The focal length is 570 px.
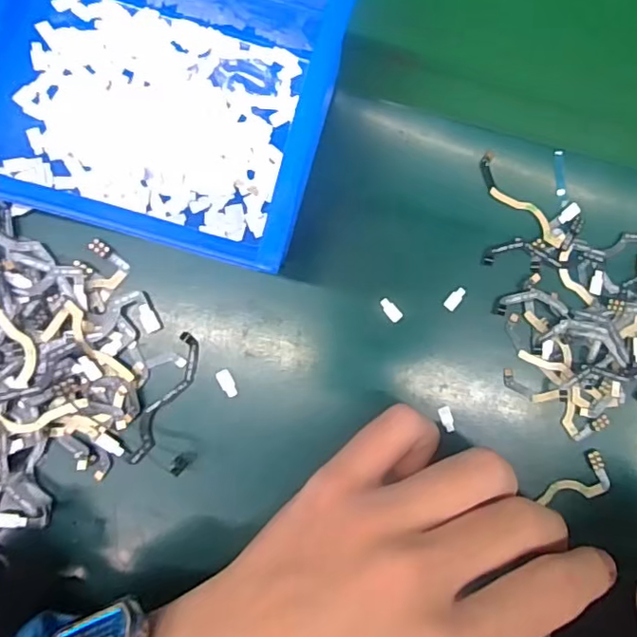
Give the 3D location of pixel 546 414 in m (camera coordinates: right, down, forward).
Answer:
(0.098, 0.041, 0.233)

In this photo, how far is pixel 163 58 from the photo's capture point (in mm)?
240

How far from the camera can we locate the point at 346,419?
0.238 m

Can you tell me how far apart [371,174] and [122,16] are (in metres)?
0.117

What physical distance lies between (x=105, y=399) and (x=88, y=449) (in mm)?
20

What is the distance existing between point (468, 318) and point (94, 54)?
0.185 meters

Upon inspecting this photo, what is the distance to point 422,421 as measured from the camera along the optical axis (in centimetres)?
20.9

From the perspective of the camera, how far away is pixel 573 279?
9.22 inches

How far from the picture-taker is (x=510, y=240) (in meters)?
0.234

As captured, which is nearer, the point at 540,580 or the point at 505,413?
the point at 540,580

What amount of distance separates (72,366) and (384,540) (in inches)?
5.46

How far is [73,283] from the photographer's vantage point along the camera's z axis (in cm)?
23.6

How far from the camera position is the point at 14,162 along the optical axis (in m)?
0.240

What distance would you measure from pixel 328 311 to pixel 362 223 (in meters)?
0.039

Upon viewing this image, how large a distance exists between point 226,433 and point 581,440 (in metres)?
0.148

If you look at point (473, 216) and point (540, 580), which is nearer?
point (540, 580)

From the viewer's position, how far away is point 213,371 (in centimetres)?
24.0

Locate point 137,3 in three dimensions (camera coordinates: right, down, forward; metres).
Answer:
(-0.071, -0.127, 0.240)

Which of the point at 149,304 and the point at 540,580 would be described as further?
the point at 149,304

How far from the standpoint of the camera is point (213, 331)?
241 millimetres

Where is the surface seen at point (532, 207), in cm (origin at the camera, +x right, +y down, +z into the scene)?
(9.3, -4.8, 23.4)
